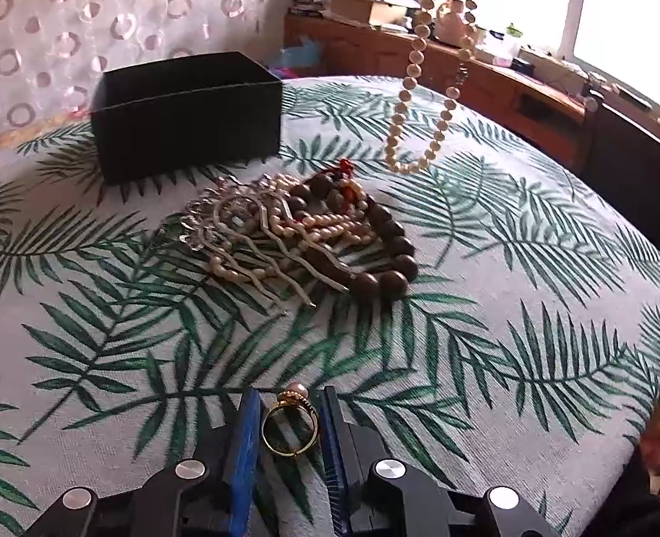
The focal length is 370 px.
the spot at column 104, row 134 distance to camera - 19.3 cm
how much farther the spot at column 233, row 25 is than the spot at column 363, row 389 - 165.1 cm
viewer distance to the spot at column 64, row 41 - 128.1 cm
depth offset the spot at column 338, row 27 relative to the spot at column 380, row 513 - 160.8 cm
depth of the spot at column 440, row 418 - 13.2 cm
the spot at column 338, row 27 → the spot at column 104, row 134 length - 190.5 cm
distance from the spot at column 64, row 41 to the spot at column 233, row 25 - 95.4 cm
